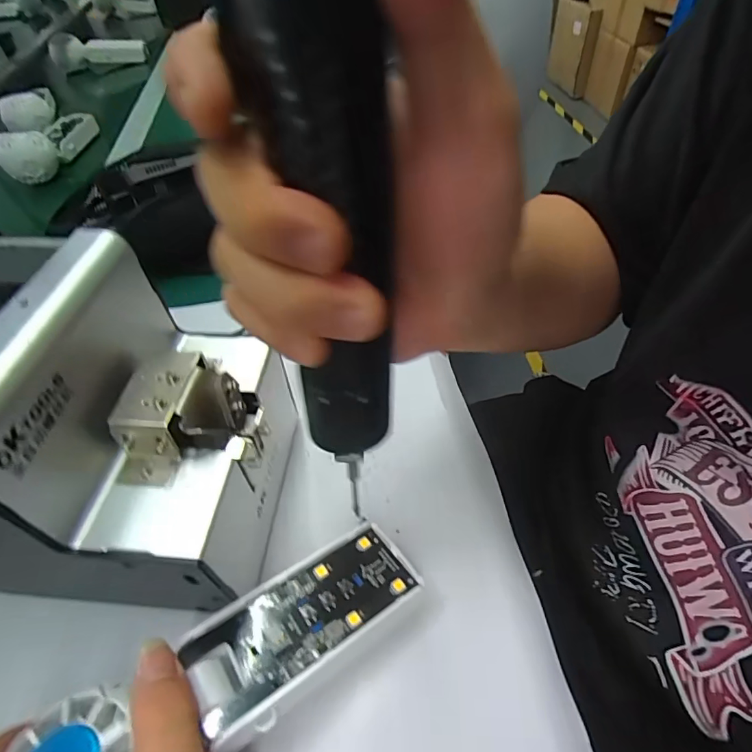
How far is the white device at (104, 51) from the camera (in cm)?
93.1
